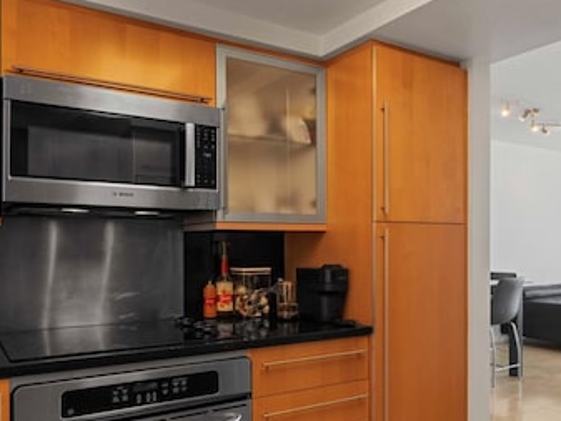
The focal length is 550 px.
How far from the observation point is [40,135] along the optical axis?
6.68 ft

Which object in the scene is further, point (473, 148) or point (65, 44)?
point (473, 148)

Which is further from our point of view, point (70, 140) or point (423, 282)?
point (423, 282)

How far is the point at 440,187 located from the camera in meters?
2.67

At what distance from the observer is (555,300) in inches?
266

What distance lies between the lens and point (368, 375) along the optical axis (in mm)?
2435

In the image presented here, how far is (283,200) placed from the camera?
8.63 ft

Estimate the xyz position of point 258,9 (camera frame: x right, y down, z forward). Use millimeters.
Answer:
(-96, -860, 2452)

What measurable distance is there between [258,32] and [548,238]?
6.63 m

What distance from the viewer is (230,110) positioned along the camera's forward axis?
8.27 ft

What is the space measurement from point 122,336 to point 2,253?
24.6 inches

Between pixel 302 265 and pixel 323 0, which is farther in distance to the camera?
pixel 302 265

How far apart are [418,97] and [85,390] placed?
1.89 metres

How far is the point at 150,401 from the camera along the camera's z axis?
186 cm

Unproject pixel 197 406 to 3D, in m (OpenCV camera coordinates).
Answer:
(-0.30, 0.72, 1.96)

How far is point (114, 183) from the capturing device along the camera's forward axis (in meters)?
2.17

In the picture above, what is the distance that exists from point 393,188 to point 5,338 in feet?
5.68

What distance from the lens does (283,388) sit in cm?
219

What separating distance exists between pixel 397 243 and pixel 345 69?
2.82ft

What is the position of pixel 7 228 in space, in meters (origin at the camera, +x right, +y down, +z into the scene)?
(-1.13, 0.08, 2.25)

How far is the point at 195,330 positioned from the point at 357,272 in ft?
2.53
